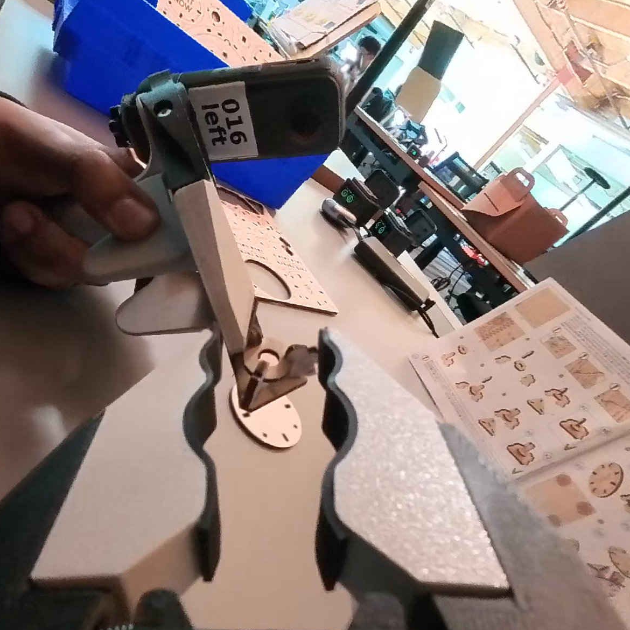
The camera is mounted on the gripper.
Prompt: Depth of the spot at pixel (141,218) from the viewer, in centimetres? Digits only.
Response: 16.5

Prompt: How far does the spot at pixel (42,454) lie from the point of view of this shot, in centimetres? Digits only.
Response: 15.4

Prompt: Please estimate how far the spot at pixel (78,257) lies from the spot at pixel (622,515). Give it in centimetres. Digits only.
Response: 42.2

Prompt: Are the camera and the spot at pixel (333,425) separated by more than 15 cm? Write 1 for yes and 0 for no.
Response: 0

